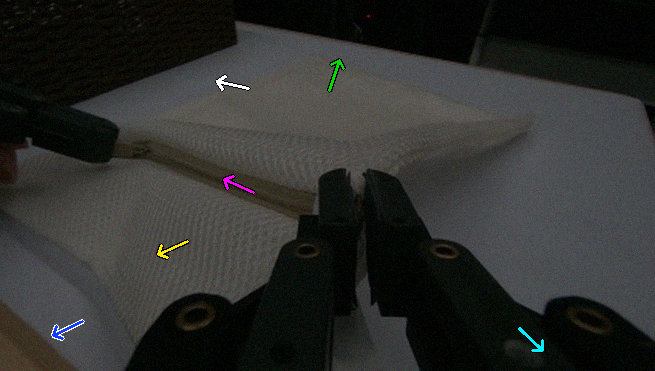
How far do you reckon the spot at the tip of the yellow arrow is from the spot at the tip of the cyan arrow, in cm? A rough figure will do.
Approx. 18 centimetres
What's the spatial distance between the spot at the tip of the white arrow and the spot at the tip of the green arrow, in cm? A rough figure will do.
Approx. 17 centimetres
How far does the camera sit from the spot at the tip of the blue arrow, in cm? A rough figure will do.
Approx. 17 centimetres
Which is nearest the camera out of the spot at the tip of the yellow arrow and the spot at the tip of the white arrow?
The spot at the tip of the yellow arrow
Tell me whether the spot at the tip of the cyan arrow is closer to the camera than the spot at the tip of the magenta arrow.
Yes
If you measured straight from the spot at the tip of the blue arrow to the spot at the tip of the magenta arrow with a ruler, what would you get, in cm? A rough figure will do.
Approx. 12 centimetres
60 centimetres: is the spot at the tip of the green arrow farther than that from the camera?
No
